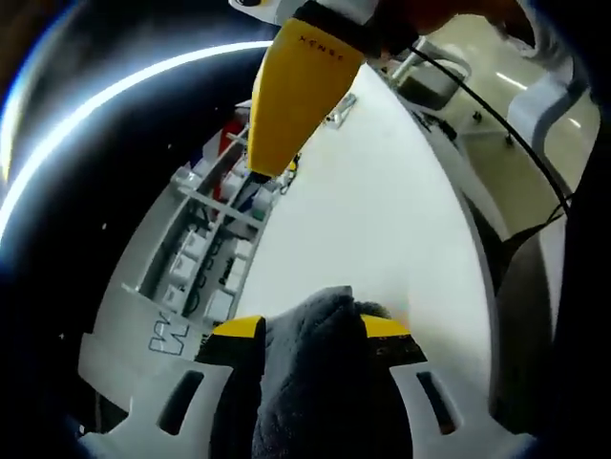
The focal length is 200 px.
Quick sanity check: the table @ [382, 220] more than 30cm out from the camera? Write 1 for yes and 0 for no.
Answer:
0
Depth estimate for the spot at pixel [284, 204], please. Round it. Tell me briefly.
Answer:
Its depth is about 104cm.
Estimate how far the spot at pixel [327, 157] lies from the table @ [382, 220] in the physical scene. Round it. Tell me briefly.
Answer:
Just about 42cm.
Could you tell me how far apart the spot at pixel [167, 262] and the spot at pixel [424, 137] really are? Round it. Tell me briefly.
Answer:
Best guess: 305cm.
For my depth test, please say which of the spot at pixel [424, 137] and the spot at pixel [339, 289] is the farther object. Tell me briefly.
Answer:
The spot at pixel [424, 137] is more distant.
